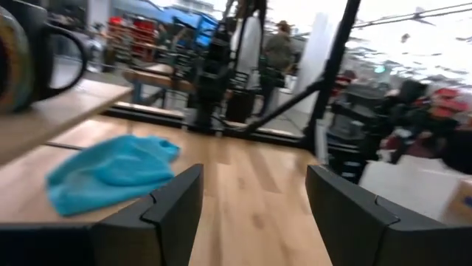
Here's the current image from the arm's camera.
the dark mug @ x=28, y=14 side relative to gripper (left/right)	left
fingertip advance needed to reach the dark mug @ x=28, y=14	0.152 meters
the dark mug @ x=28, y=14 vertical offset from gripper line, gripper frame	0.086 meters up
